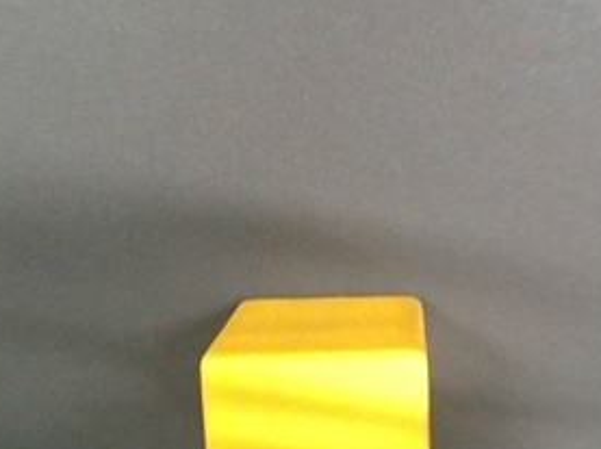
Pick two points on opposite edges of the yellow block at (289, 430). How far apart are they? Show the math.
Real span ≈ 4.7 cm
Edge pixels: (208, 433), (429, 426)
Apparent span = √((429 − 208)² + (433 − 426)²) = 221 px
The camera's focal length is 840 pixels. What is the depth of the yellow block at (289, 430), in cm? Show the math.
Depth = focal length × real span / apparent span = 840 × 4.7 / 221 = 17.9 cm
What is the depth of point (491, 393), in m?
0.23
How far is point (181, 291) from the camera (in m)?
0.23
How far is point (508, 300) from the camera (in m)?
0.23
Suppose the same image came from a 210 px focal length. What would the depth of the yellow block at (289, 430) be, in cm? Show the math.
Depth = focal length × real span / apparent span = 210 × 4.7 / 221 = 4.5 cm
